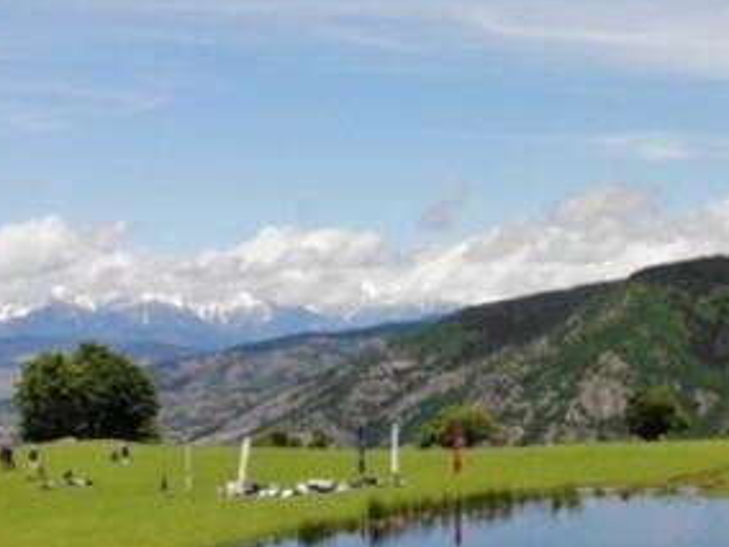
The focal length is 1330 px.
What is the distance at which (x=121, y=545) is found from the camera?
72254 millimetres

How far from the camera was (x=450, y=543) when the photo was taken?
75164mm

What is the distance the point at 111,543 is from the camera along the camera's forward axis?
73078mm

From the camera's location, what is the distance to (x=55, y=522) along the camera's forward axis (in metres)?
80.9

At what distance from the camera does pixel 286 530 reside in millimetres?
79428
